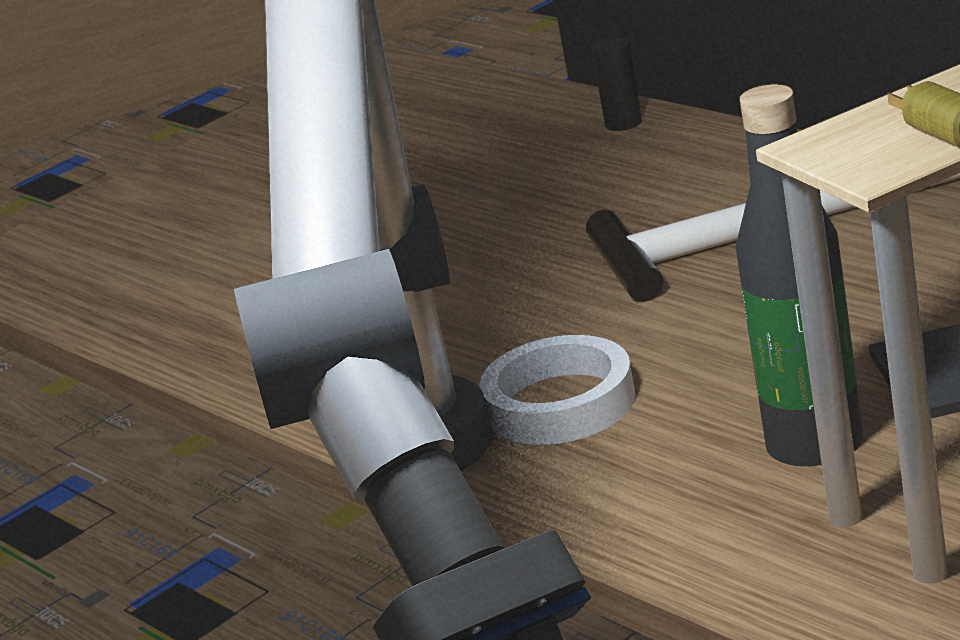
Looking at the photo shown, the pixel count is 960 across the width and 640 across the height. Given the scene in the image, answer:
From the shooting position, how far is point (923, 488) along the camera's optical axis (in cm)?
116.6

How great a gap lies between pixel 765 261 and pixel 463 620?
43.5cm

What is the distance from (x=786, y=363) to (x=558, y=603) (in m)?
0.402

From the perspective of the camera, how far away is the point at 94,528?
3.029 meters

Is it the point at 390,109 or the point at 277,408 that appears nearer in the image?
the point at 277,408

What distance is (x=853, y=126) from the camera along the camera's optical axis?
3.801 feet

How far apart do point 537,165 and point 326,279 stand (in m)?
0.861

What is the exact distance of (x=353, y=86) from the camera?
105.3 centimetres

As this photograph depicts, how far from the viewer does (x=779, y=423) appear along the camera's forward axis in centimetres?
131.5

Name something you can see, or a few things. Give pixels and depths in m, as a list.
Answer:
- bottle (780,293): 1.267 m

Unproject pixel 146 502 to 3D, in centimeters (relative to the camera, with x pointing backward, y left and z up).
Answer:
(-306.5, 46.7, -25.6)

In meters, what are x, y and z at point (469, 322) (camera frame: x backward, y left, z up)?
(-1.571, 0.008, -0.002)

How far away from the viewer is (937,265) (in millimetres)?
1513

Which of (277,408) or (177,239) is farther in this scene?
(177,239)

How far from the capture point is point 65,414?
10.980ft

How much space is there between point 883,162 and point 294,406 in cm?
35.1

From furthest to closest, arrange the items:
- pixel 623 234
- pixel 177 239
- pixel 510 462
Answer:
pixel 177 239 → pixel 623 234 → pixel 510 462

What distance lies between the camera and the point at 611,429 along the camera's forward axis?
140.2 cm
